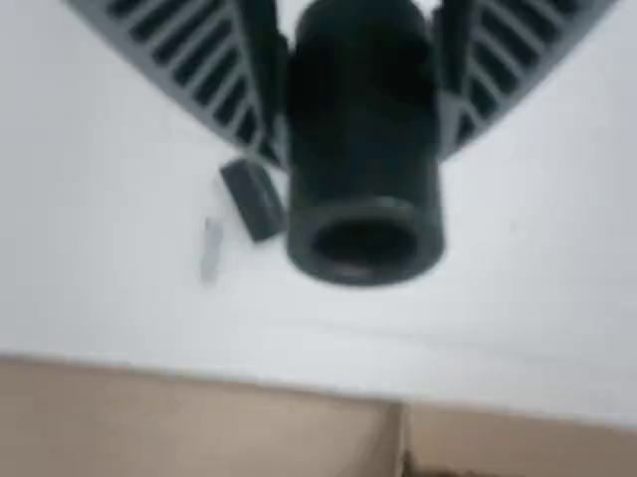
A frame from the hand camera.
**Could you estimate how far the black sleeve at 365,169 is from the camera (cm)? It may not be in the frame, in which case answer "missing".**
It's roughly 7.7 centimeters from the lens.

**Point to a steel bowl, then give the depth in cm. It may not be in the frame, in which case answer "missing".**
missing

